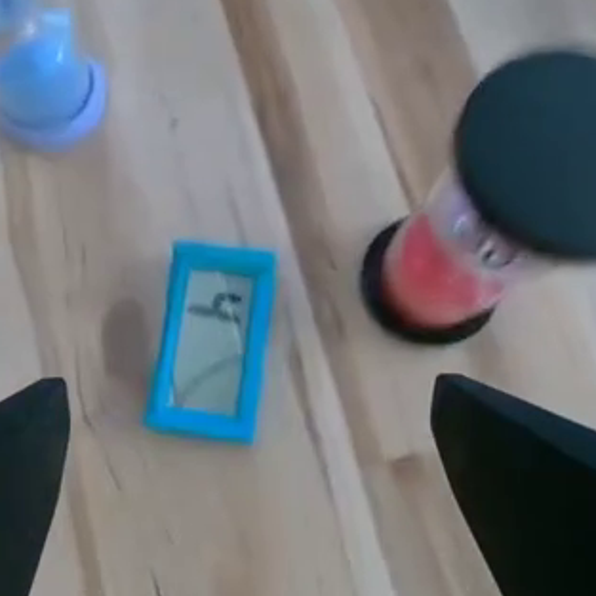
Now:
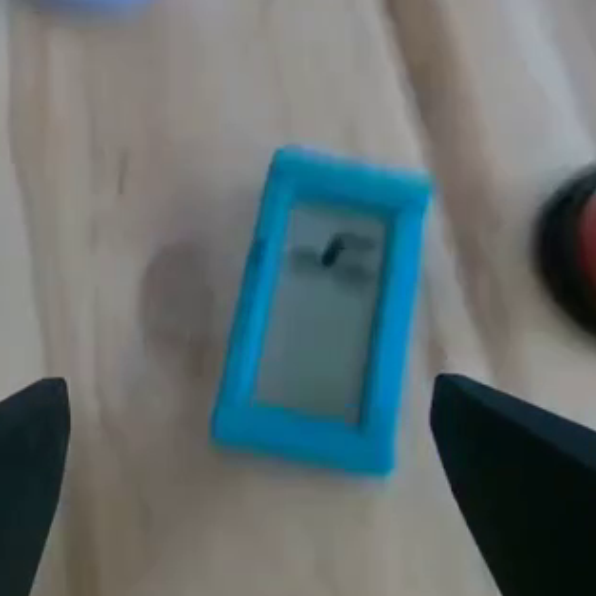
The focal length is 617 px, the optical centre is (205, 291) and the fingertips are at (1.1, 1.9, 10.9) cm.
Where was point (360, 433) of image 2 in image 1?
[238, 418]
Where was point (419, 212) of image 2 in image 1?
[270, 274]
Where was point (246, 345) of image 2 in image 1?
[165, 368]
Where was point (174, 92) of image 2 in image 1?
[115, 196]
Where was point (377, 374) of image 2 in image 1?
[246, 380]
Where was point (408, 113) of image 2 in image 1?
[273, 194]
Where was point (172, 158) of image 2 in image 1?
[116, 244]
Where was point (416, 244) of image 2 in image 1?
[269, 295]
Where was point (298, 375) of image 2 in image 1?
[198, 385]
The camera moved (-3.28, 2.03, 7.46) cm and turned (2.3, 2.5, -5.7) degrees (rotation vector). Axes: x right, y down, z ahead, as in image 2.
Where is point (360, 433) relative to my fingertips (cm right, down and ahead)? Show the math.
Match in image 1: (238, 418)
Lens distortion: small
Corrected for the turn = (238, 418) rotated by (-2.3, -2.5, 5.7) degrees = (197, 445)
Disparity in x = 197 - 360 = -163 px
Pixels from centre = 197 - 205 = -8 px
Depth = (focal length × move right - pixels from centre × move ahead) / disparity = (617 × (-3.28) - (-8) × 7.46) / (-163) = (-2023.76 - (-59.68)) / (-163) = -1964.08 / (-163) = 12.0 cm
Right of the camera = (x - centre x) × depth / focal length = (360 - 205) × 12.0 / 617 = 3.0 cm
Down from the camera = (y - centre y) × depth / focal length = (433 - 291) × 12.0 / 617 = 2.8 cm
From the fingertips = (right, down, depth) - fingertips = (3.0, 2.8, 12.0) - (1.1, 1.9, 10.9) = (1.9, 0.9, 1.1) cm
If I closed now, would that point be between the fingertips? maybe
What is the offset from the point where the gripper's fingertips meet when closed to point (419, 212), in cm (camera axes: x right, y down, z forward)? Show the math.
Match in image 1: (270, 274)
Lens distortion: small
Corrected for the turn = (270, 274) rotated by (-2.3, -2.5, 5.7) degrees = (243, 304)
Disparity in x = 243 - 419 = -176 px
Pixels from centre = 243 - 205 = 38 px
Depth = (focal length × move right - pixels from centre × move ahead) / disparity = (617 × (-3.28) - 38 × 7.46) / (-176) = (-2023.76 - 283.48) / (-176) = -2307.24 / (-176) = 13.1 cm
Right of the camera = (x - centre x) × depth / focal length = (419 - 205) × 13.1 / 617 = 4.5 cm
Down from the camera = (y - centre y) × depth / focal length = (212 - 291) × 13.1 / 617 = -1.7 cm
From the fingertips = (right, down, depth) - fingertips = (4.5, -1.7, 13.1) - (1.1, 1.9, 10.9) = (3.4, -3.6, 2.2) cm
If I closed now, would that point be between the fingertips? no
